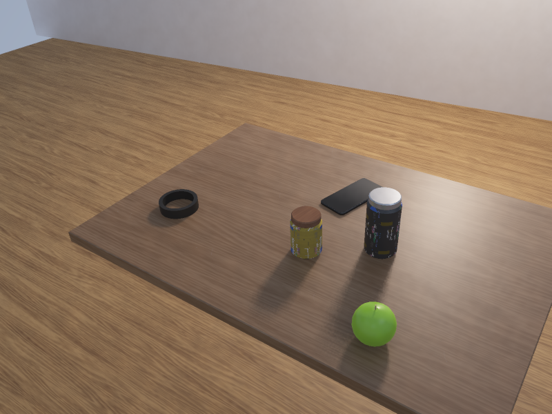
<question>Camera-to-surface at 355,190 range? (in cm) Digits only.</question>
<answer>131</answer>
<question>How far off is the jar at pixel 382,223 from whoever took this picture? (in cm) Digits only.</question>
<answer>104</answer>
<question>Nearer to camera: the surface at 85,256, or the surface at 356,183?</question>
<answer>surface at 356,183</answer>
